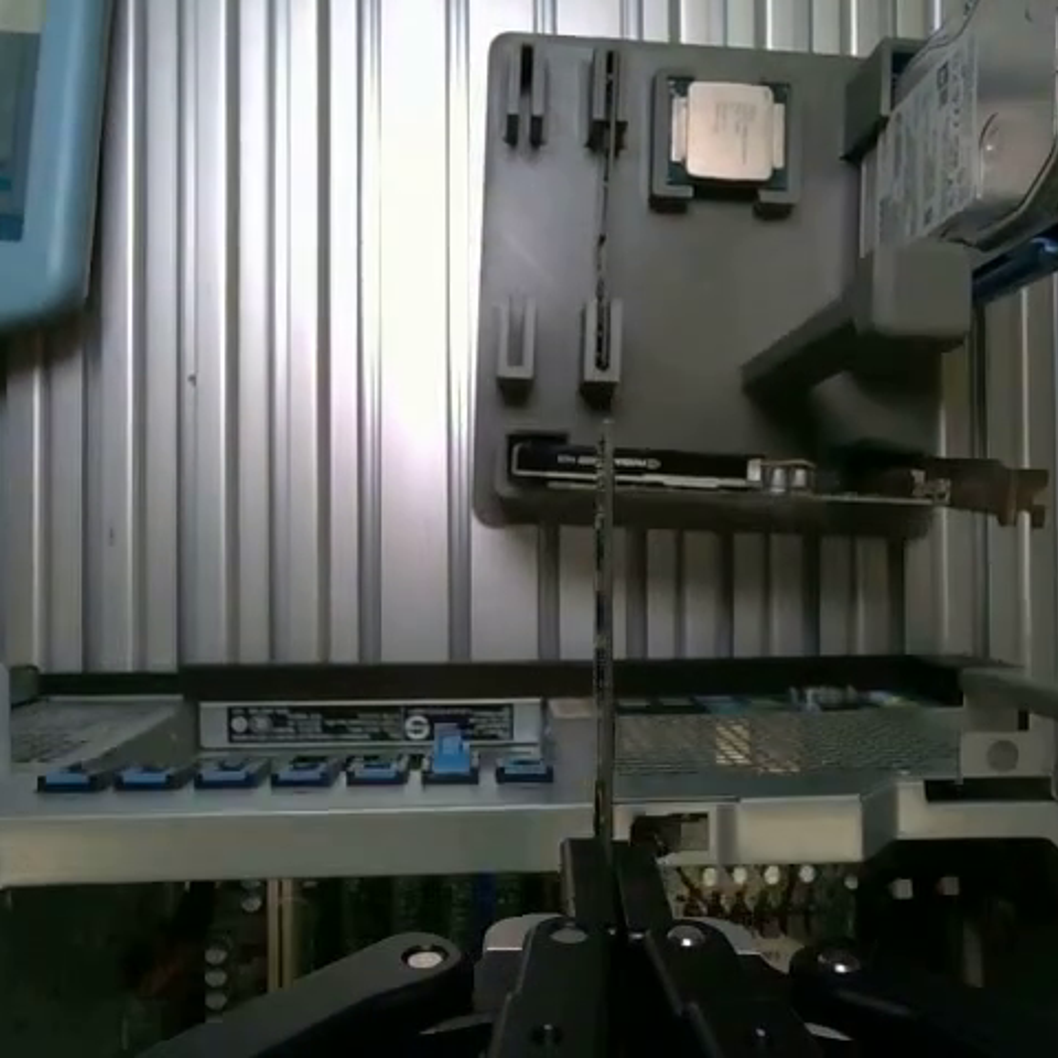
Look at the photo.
In which direction, left or right, would the silvery processor chip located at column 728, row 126 need to slide to be horizontally centred in this wrist-camera image? Left.
Is the silvery processor chip more than 11 centimetres wide from edge to edge? Write 1 for yes and 0 for no. 0
